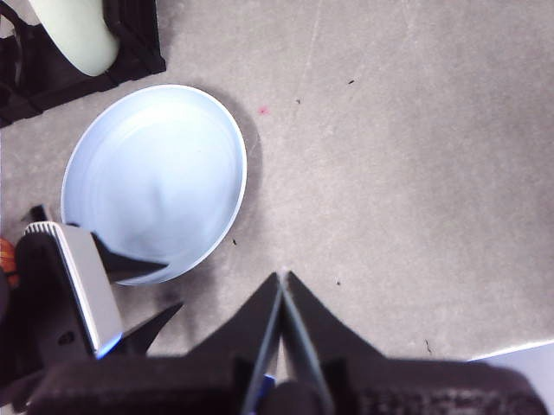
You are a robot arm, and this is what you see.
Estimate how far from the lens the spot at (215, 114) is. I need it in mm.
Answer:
383 mm
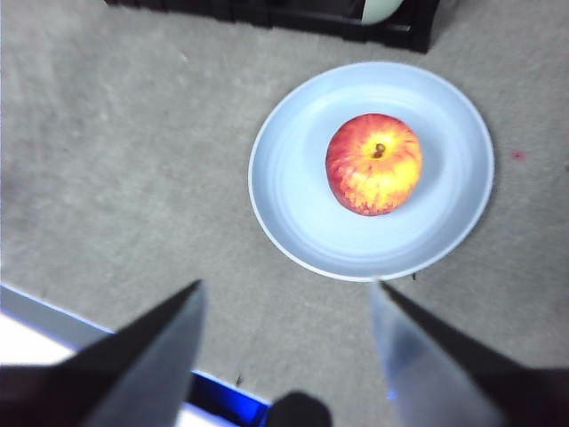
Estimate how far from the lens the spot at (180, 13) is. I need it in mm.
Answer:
474 mm
